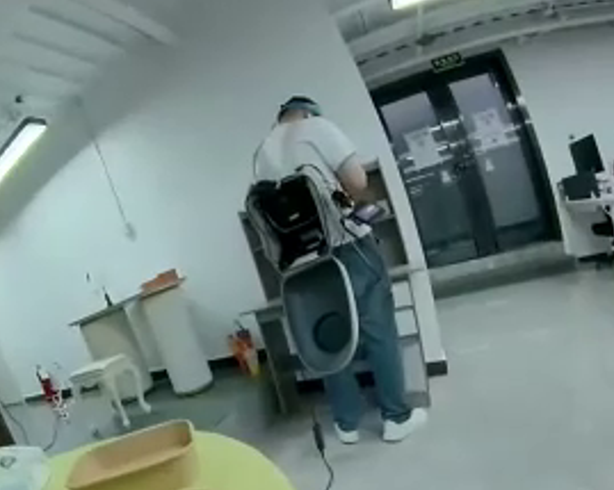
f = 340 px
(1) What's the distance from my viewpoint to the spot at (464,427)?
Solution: 1.448 m.
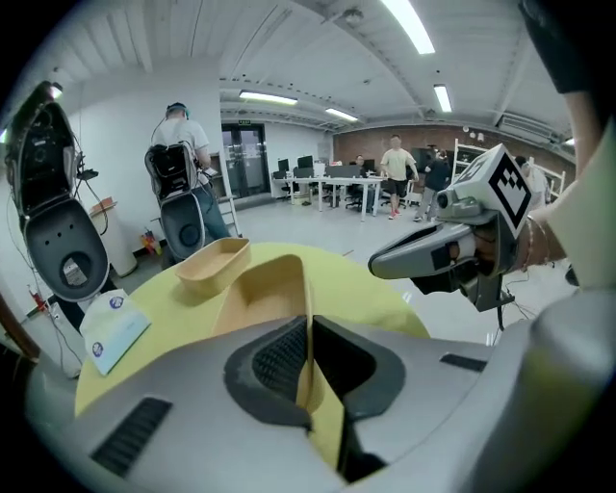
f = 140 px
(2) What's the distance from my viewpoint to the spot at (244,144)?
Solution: 3.729 m.
